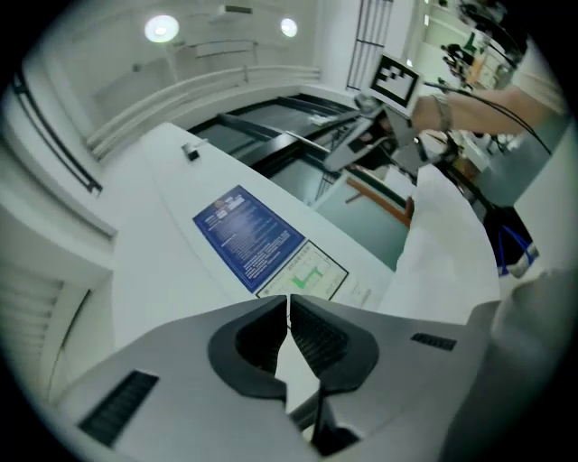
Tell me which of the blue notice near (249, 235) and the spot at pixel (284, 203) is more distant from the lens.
spot at pixel (284, 203)
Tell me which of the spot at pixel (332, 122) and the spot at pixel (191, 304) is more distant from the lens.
spot at pixel (332, 122)
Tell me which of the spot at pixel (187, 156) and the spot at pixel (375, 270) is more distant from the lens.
spot at pixel (187, 156)
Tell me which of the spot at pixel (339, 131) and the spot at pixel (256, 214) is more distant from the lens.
spot at pixel (339, 131)
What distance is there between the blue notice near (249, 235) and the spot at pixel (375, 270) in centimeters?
55.0
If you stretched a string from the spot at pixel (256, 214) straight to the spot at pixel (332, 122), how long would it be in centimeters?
216.1
